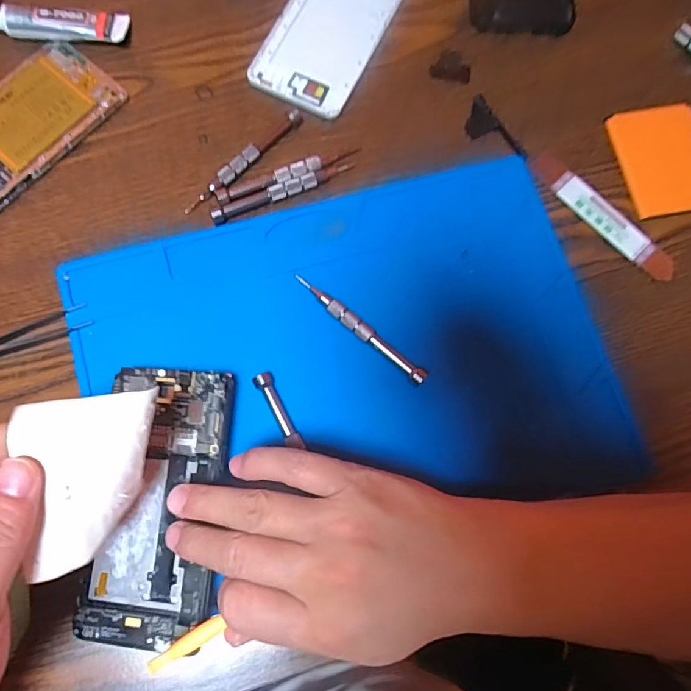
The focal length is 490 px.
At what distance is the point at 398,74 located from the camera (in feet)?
1.23

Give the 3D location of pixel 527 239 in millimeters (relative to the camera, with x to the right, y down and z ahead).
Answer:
(120, -70, 348)

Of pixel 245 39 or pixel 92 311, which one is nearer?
pixel 92 311

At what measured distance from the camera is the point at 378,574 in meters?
0.21

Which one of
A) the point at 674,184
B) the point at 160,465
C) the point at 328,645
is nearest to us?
the point at 328,645

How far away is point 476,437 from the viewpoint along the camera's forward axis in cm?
30.2

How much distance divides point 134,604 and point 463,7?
0.47m

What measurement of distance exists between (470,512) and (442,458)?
47 mm

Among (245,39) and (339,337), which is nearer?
(339,337)

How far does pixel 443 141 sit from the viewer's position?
36.4 centimetres

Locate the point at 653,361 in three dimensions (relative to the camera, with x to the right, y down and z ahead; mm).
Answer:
(195, 12, 334)

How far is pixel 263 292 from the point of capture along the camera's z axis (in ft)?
1.03

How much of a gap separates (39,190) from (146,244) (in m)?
0.08

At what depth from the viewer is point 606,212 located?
0.36 meters

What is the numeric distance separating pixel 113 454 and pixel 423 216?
0.820 ft

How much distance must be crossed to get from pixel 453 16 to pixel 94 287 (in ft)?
1.08

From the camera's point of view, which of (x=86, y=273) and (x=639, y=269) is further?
(x=639, y=269)

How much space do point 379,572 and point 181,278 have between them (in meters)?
0.21

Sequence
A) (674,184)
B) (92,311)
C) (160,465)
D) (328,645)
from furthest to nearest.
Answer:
(674,184)
(92,311)
(160,465)
(328,645)

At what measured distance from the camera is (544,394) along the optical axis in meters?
0.32

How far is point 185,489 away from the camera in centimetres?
24.0

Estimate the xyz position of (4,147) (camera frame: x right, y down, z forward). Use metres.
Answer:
(-0.227, -0.131, 0.313)

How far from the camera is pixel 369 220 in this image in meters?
0.34
